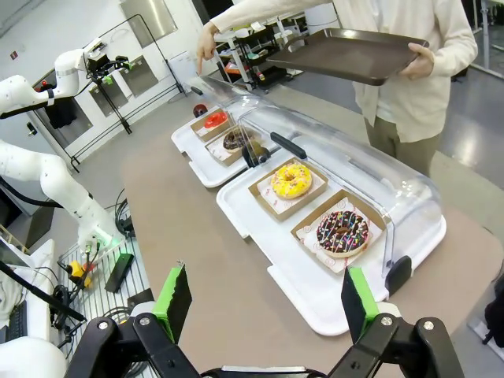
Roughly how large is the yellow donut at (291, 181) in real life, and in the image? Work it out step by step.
Real size ~ 8.7 cm
Edges: (273, 188), (309, 174)
Apparent size = sqrt((309 - 273)**2 + (188 - 174)**2) = 39 px
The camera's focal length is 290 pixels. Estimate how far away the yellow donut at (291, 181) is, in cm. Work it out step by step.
Distance = focal length * real size / apparent size = 290 * 8.7 / 39 = 64.7 cm
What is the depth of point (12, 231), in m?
3.324
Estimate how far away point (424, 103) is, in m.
0.649
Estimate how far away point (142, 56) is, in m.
3.547
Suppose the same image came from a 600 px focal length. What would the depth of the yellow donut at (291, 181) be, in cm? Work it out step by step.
Distance = focal length * real size / apparent size = 600 * 8.7 / 39 = 133.8 cm
